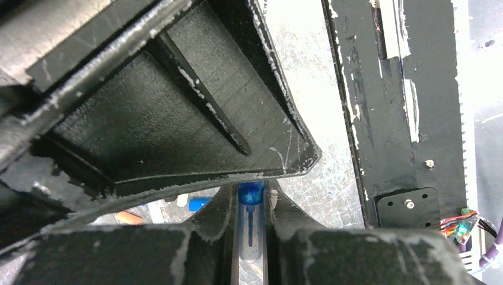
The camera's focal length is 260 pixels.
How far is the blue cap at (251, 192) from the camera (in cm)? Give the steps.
Actual size ≈ 1.0 cm
Edge pixels: (238, 194), (263, 192)
Size in pixels = √((263 − 238)² + (194 − 192)²) = 25 px
Distance from the camera = focal length × actual size ÷ size in pixels = 260 × 1.0 ÷ 25 = 10.4 cm
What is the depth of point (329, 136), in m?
0.296
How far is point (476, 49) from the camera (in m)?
0.258
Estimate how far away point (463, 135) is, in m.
0.284
